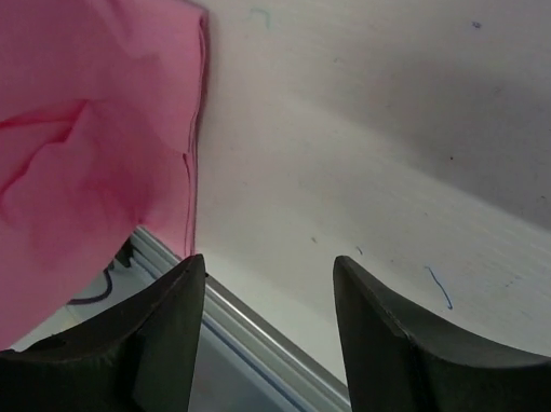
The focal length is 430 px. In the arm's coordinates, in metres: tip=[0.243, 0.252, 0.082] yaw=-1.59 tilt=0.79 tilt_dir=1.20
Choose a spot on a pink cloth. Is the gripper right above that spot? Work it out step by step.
Pink cloth: pixel (61, 72)
Where the gripper would land: (385, 181)
Offset right in the picture ≈ -0.197 m
Offset up in the picture ≈ 0.019 m
Picture right, in the arm's axes = (cos(yaw), sin(yaw)) = (cos(-1.59), sin(-1.59)) = (-0.019, -1.000)
Picture up, in the arm's axes = (-sin(yaw), cos(yaw)) = (1.000, -0.019)
Move = offset right * picture right + offset up * picture up = -0.197 * (-0.019, -1.000) + 0.019 * (1.000, -0.019) = (0.023, 0.197) m
New position = tip + move = (0.243, 0.252) + (0.023, 0.197) = (0.266, 0.449) m
Length of the move = sqrt(0.023^2 + 0.197^2) = 0.198 m
Lined up (within 0.02 m)? 0.198 >= 0.02, so no
